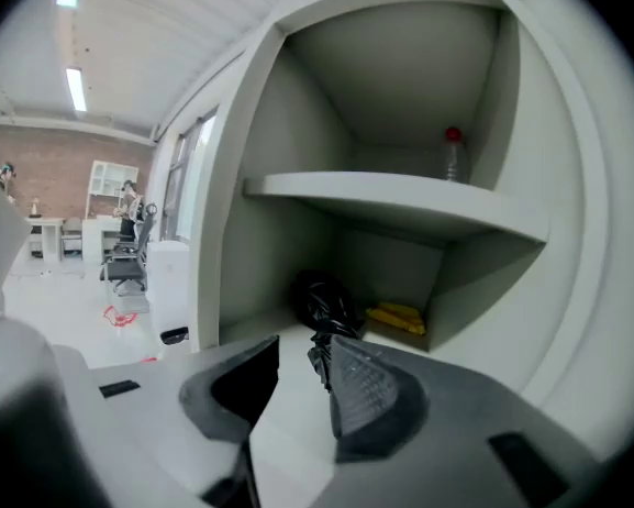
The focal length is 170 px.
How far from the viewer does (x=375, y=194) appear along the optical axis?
4.21 inches

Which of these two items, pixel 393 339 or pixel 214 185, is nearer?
pixel 214 185

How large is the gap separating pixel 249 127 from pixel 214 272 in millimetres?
153

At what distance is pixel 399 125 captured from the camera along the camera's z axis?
291 mm

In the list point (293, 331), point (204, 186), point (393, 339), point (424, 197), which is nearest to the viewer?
point (424, 197)

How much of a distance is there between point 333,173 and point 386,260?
35.0 centimetres

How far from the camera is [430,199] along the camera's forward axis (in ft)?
0.299

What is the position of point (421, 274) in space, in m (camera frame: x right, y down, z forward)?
(0.259, 0.051, 0.375)

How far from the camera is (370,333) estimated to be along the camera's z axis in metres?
0.299

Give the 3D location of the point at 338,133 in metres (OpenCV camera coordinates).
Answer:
(0.050, -0.258, 0.308)

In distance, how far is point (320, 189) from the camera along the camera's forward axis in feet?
0.414

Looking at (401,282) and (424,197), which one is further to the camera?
(401,282)

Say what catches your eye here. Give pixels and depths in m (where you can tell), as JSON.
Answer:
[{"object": "bottle", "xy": [455, 154]}, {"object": "umbrella", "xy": [325, 300], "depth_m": 0.226}]

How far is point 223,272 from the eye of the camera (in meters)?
0.173

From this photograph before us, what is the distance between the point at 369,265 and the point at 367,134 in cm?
33.6

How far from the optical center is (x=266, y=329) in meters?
0.231

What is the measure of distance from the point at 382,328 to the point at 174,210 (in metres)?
2.997

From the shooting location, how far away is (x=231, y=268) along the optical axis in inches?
7.09
